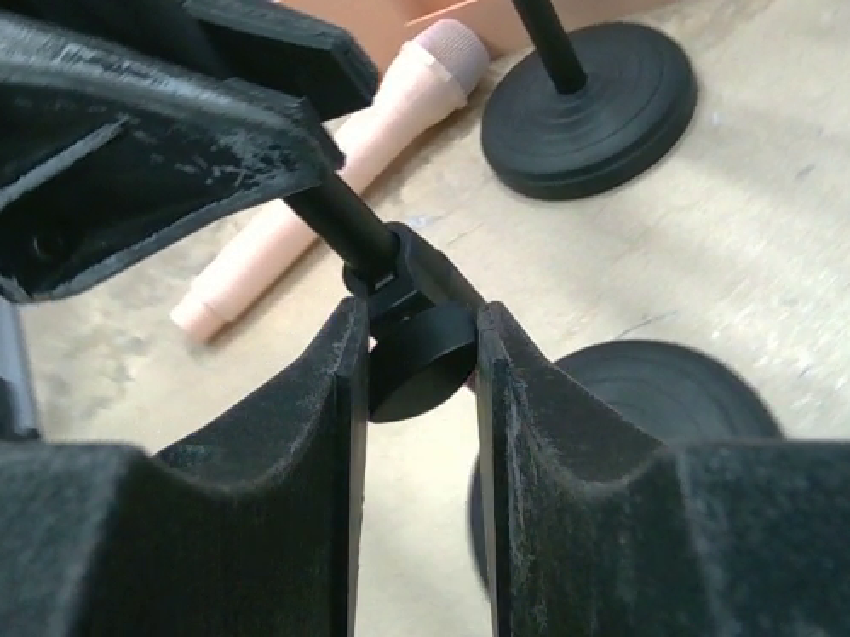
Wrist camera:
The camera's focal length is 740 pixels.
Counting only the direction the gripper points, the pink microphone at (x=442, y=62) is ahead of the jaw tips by 251 millimeters.
